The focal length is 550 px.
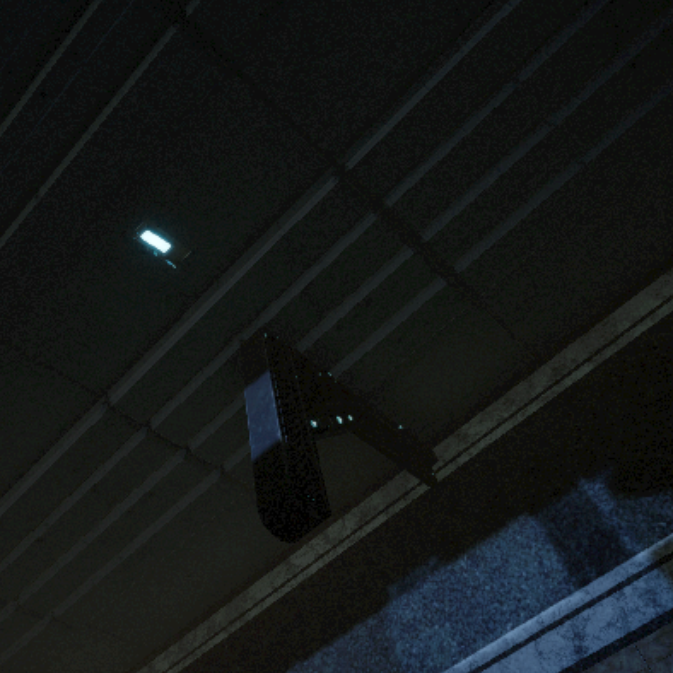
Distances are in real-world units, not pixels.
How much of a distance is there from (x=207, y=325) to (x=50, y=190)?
336cm

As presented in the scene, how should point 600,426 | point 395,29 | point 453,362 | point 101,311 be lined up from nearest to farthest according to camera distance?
point 395,29 → point 101,311 → point 600,426 → point 453,362

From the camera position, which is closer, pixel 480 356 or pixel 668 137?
pixel 668 137

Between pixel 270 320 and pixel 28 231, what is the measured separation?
13.7 feet

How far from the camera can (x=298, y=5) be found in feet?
22.5

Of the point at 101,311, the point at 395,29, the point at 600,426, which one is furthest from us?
the point at 600,426

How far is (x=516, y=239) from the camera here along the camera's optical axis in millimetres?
9618

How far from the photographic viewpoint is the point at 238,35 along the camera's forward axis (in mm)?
6707

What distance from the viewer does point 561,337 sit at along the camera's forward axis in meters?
11.4

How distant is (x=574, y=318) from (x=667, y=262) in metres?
1.86

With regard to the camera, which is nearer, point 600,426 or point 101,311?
point 101,311

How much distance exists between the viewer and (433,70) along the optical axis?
7.83 m

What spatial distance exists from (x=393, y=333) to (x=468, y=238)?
2147mm

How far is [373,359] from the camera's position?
10.5 metres

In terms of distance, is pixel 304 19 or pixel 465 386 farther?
pixel 465 386

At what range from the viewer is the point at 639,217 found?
1017 centimetres

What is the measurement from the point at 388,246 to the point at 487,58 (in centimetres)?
314

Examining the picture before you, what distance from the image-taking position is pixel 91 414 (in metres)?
10.1

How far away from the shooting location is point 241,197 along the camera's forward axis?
8.27 metres

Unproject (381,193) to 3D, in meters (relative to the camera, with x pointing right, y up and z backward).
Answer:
(0.68, 2.29, -8.56)

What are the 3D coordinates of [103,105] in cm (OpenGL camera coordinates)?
(-330, 329, -699)

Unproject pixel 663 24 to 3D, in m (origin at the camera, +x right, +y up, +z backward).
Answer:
(4.66, 4.54, -8.05)

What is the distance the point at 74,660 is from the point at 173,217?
1252cm
